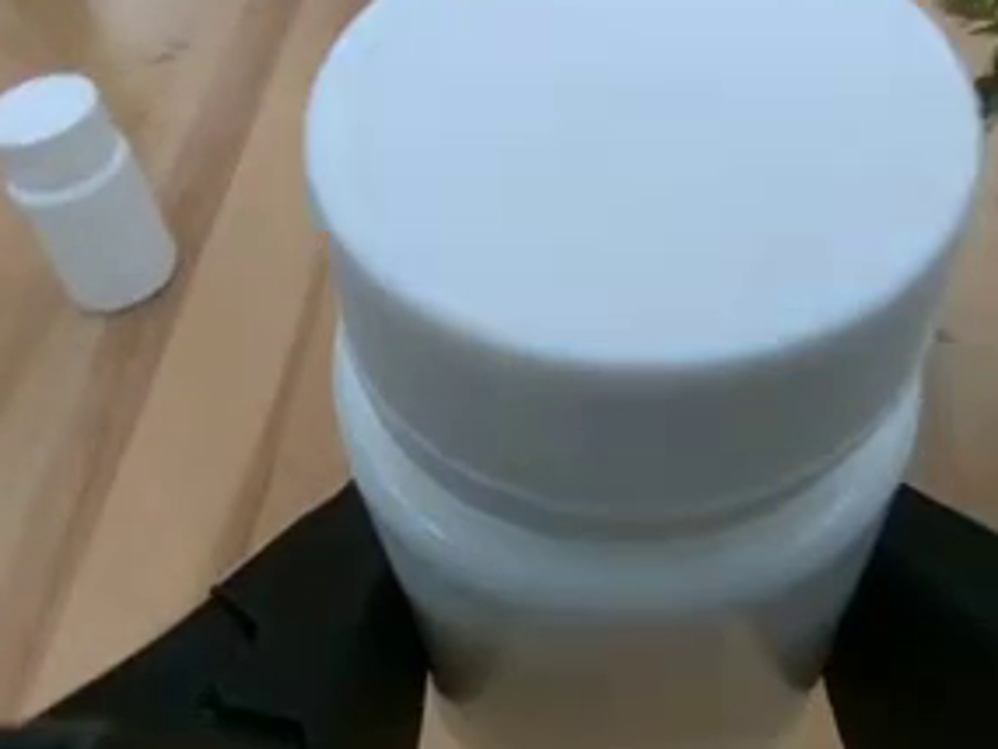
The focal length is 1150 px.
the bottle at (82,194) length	76 mm.
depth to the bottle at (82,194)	344 mm.
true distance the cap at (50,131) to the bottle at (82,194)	21 mm.
